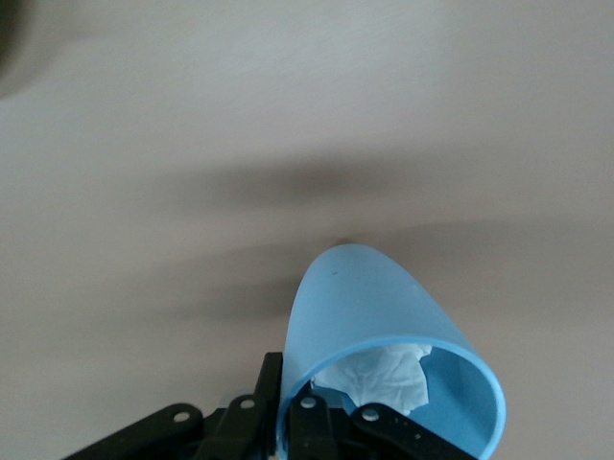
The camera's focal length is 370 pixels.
The surface at x=142, y=306 lies at a distance from the surface at x=291, y=326 of about one hundred fifty-six millimetres.
From the viewpoint of this photo, the surface at x=312, y=216 is two hundred forty-three millimetres away.
In camera coordinates, the surface at x=175, y=106 has a depth of two hundred twenty-two millimetres.
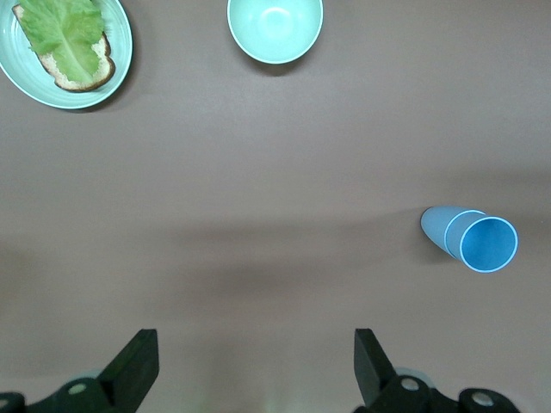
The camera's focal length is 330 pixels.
The surface at x=3, y=208 lies at a distance from the surface at x=351, y=311 of about six hundred twenty-five millimetres.
From the viewpoint of this photo, the surface at x=3, y=208 is five hundred forty-eight millimetres away.
In camera coordinates, the surface at x=49, y=342 has a depth of five hundred ninety-eight millimetres.
